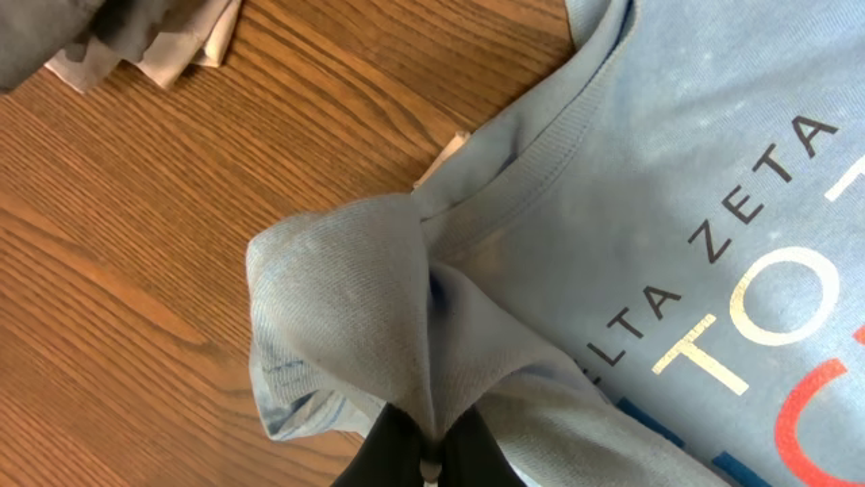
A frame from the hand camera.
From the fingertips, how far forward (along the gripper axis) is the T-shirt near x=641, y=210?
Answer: Approx. 8.6 cm
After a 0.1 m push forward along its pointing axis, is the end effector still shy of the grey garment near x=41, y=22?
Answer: Nope
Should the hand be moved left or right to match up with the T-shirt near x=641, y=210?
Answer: Right
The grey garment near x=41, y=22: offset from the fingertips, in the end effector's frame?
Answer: 11.3 cm to the left, 7.5 cm up and 7.0 cm forward
